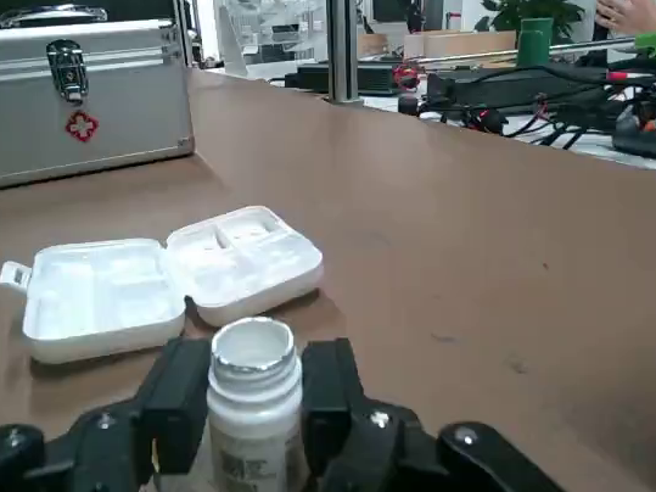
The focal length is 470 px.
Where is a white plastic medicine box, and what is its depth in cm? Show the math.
Location: (102, 297)
Endpoints: (26, 312), (321, 252)
Apparent size = √((321 - 26)² + (312 - 252)²) = 301 px
Real size ≈ 15.3 cm
Depth = focal length × real size / apparent size = 470 × 15.3 / 301 = 23.9 cm
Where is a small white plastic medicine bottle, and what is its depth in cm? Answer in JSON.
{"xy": [256, 391], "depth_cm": 12.1}
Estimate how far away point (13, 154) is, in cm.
49.3
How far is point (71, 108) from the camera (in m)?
0.501
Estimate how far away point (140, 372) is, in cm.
21.8
